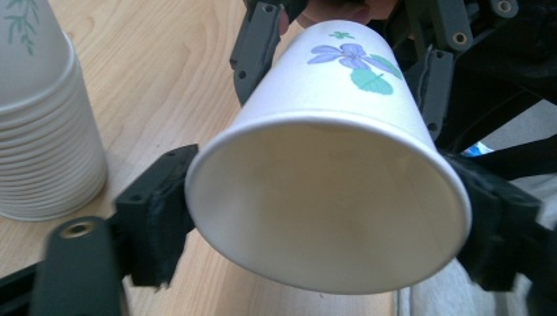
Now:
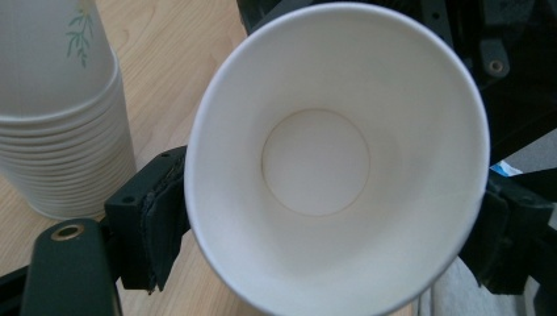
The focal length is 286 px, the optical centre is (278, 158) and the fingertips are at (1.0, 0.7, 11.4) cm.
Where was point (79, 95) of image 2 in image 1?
[29, 86]
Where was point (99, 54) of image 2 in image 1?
[48, 40]
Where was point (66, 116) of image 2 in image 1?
[15, 110]
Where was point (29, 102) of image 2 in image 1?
out of view
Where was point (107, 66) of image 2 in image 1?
[60, 53]
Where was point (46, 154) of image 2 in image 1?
[2, 152]
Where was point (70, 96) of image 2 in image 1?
[18, 87]
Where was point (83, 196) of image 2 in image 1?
[48, 195]
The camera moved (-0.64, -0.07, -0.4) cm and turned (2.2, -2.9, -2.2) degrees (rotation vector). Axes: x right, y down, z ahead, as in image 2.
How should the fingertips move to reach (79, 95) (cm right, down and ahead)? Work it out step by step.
In image 1: (29, 86)
Lens distortion: small
Without the rotation = (29, 86) rotated by (-2.2, 2.9, 2.2) degrees = (58, 92)
Disparity in x = 58 - 79 = -21 px
Pixels from centre = 58 - 278 = -220 px
Depth = (focal length * move right - pixels from centre * move ahead) / disparity = (286 * (-0.64) - (-220) * (-0.4)) / (-21) = (-183.04 - 88) / (-21) = -271.04 / (-21) = 12.9 cm
Right of the camera = (x - centre x) * depth / focal length = (79 - 278) * 12.9 / 286 = -9.0 cm
Down from the camera = (y - centre y) * depth / focal length = (95 - 158) * 12.9 / 286 = -2.8 cm
From the fingertips = (right, down, depth) - fingertips = (-9.0, -2.8, 12.9) - (1.0, 0.7, 11.4) = (-10.0, -3.5, 1.5) cm
Would closing now pinch that exact spot? no
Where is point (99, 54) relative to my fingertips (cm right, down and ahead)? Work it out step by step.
In image 1: (48, 40)
Lens distortion: small
Without the rotation = (48, 40) rotated by (-2.2, 2.9, 2.2) degrees = (78, 49)
Disparity in x = 78 - 99 = -21 px
Pixels from centre = 78 - 278 = -200 px
Depth = (focal length * move right - pixels from centre * move ahead) / disparity = (286 * (-0.64) - (-200) * (-0.4)) / (-21) = (-183.04 - 80) / (-21) = -263.04 / (-21) = 12.5 cm
Right of the camera = (x - centre x) * depth / focal length = (99 - 278) * 12.5 / 286 = -7.8 cm
Down from the camera = (y - centre y) * depth / focal length = (54 - 158) * 12.5 / 286 = -4.5 cm
From the fingertips = (right, down, depth) - fingertips = (-7.8, -4.5, 12.5) - (1.0, 0.7, 11.4) = (-8.8, -5.2, 1.1) cm
Would closing now pinch that exact spot? no
